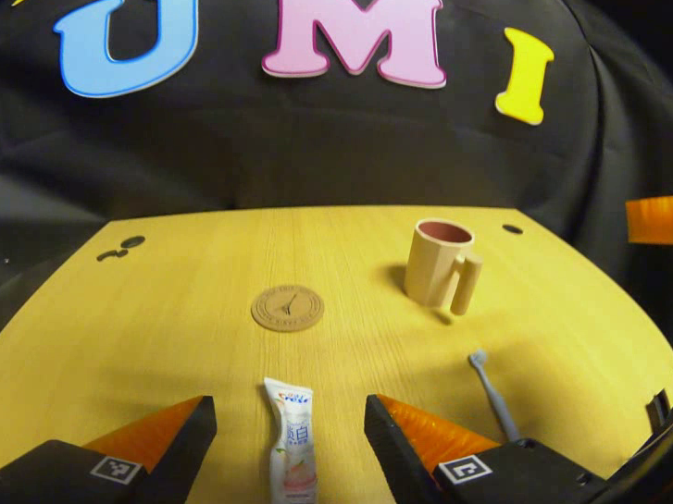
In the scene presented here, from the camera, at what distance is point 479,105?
20.47 inches

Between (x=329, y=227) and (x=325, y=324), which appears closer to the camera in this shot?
(x=325, y=324)

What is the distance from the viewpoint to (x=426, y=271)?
13.92 inches

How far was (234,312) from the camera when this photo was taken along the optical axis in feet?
1.114

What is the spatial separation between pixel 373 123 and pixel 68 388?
675 mm

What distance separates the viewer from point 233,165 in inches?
21.26

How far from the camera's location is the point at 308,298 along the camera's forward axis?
1.216ft

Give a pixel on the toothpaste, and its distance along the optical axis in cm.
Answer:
(292, 456), 17.5 cm

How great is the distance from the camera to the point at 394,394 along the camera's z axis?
9.87 inches

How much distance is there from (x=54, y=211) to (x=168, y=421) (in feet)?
2.252

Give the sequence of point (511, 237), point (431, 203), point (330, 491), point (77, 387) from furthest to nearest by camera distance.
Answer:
point (431, 203) > point (511, 237) > point (77, 387) > point (330, 491)

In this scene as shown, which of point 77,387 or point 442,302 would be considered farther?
point 442,302

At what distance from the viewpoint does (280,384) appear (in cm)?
23.7

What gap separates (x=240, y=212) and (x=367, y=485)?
1.965ft

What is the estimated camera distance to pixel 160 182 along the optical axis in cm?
52.4

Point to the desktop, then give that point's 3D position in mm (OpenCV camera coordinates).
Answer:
(143,338), at (-223, 115, 279)

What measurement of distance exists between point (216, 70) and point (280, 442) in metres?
0.594

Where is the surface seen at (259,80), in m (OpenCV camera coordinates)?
(-0.120, -0.347, 0.430)

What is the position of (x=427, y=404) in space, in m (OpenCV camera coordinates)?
(0.092, 0.160, 0.238)
